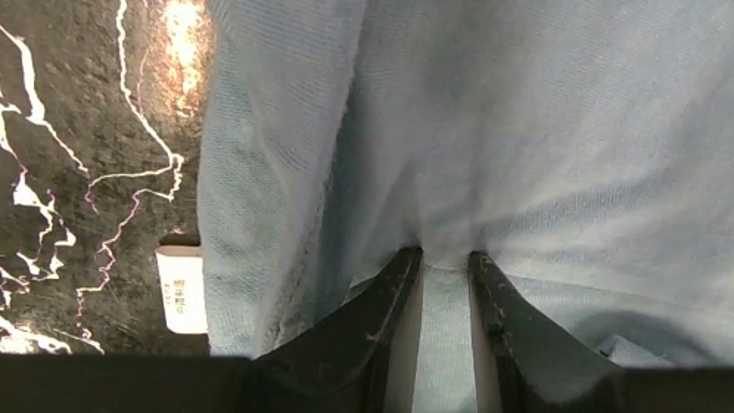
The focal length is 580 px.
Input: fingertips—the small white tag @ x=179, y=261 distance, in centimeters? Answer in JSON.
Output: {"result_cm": 6.6}
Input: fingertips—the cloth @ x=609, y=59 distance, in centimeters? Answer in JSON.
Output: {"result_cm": 6.6}
